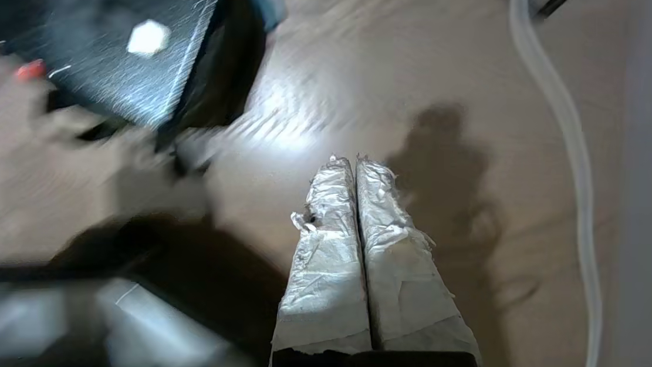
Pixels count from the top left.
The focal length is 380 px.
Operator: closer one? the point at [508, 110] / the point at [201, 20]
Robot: Comparing the point at [508, 110] and the point at [201, 20], the smaller distance from the camera belongs to the point at [201, 20].
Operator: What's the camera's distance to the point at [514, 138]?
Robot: The depth of the point at [514, 138] is 543 mm.
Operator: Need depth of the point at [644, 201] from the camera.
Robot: Measured from the camera, the point at [644, 201] is 510 mm away.
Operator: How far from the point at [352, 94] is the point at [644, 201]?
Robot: Going straight from the point at [644, 201] to the point at [352, 94] covers 418 mm.
